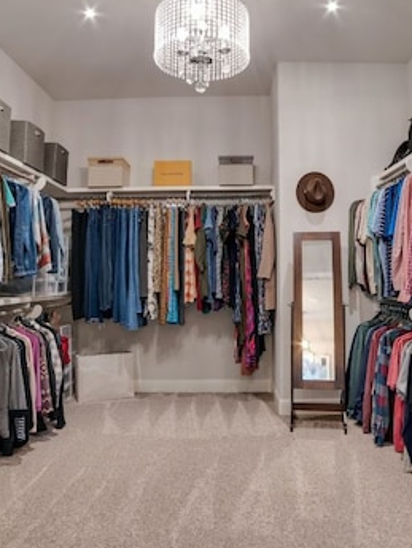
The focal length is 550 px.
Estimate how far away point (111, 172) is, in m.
4.699
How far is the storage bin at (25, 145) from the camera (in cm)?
380.7
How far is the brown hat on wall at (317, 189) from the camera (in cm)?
418.8
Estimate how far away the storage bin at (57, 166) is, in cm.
443.4
